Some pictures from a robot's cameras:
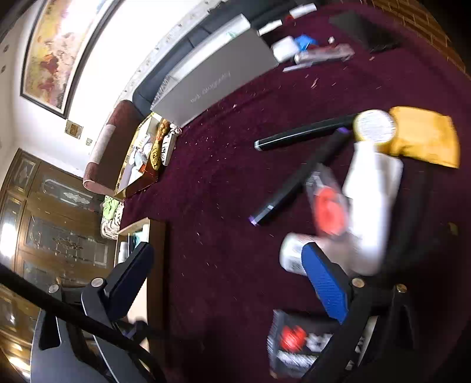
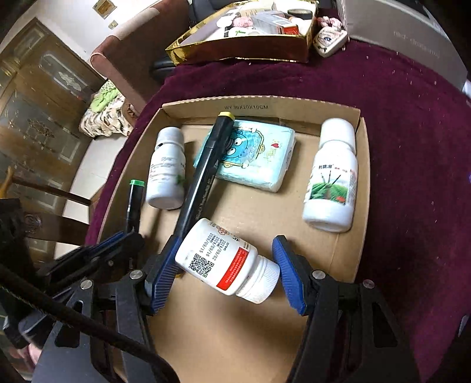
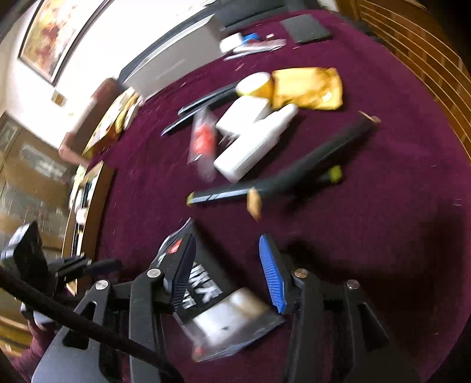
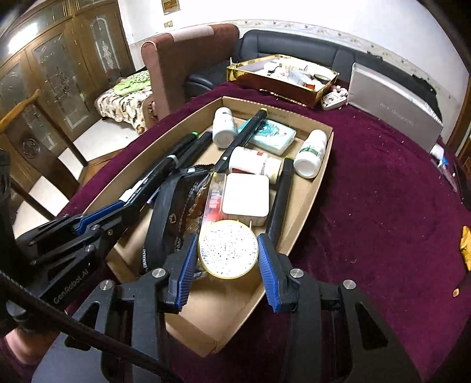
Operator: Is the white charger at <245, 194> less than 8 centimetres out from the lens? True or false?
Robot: False
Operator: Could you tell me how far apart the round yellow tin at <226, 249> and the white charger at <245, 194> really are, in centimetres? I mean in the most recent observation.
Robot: 7.8 centimetres
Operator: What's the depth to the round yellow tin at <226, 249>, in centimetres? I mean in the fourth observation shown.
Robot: 11.1 centimetres
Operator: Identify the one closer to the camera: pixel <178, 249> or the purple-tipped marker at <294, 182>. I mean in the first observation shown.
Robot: The purple-tipped marker at <294, 182>
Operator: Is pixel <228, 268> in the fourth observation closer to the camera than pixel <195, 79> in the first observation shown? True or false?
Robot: True
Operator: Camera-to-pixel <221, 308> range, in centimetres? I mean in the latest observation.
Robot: 13.8 centimetres
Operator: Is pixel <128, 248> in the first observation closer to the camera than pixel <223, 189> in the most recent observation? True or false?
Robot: False
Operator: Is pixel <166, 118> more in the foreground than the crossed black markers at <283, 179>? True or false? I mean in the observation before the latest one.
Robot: False
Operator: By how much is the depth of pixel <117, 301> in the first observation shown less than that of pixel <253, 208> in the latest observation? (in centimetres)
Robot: 11.0 centimetres
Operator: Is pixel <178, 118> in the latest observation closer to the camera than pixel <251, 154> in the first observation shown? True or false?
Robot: False
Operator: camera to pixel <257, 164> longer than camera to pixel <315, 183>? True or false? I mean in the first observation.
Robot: True
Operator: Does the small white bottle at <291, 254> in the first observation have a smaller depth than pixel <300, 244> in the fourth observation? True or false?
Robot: True
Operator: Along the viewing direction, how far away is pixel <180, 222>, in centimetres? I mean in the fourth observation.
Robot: 16.3 centimetres
